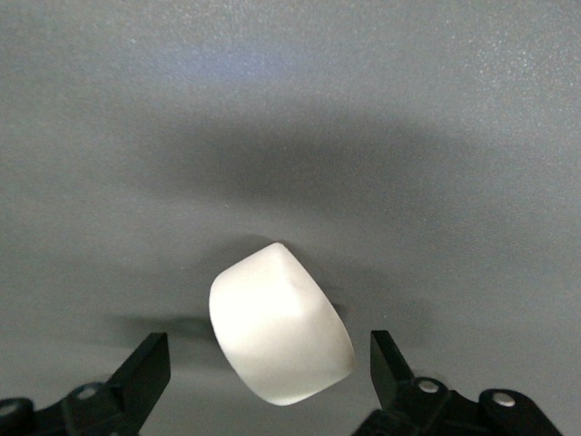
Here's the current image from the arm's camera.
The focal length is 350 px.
Judging by eye, the small off-white rounded bun is 0.126 metres from the camera.
A gripper closing on the small off-white rounded bun needs an opening of about 0.043 metres.
